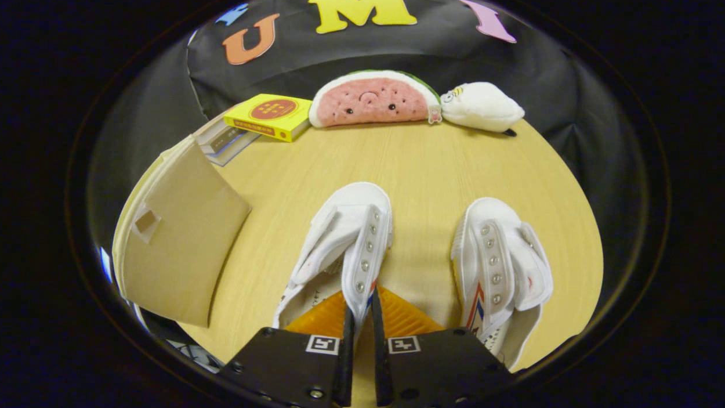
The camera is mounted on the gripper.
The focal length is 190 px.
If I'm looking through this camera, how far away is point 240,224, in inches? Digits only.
9.8

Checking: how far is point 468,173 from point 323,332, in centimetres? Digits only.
29.8

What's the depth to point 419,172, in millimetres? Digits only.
278

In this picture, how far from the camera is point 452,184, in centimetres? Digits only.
24.8

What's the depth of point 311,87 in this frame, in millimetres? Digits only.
562

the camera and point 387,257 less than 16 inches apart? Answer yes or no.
Yes

